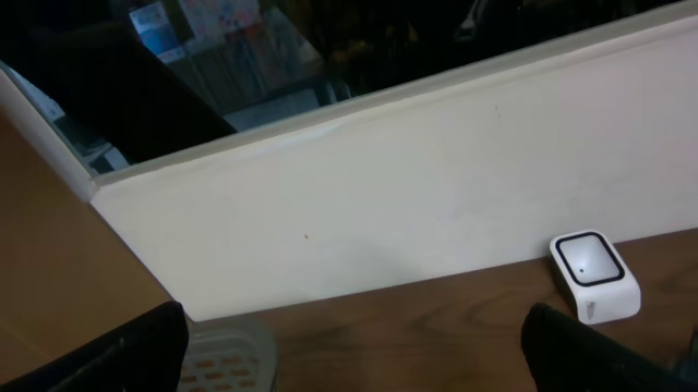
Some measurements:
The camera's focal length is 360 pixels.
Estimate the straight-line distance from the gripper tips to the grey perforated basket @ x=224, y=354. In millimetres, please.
357
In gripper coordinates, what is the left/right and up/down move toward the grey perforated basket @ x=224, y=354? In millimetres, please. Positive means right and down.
[-141, 258]
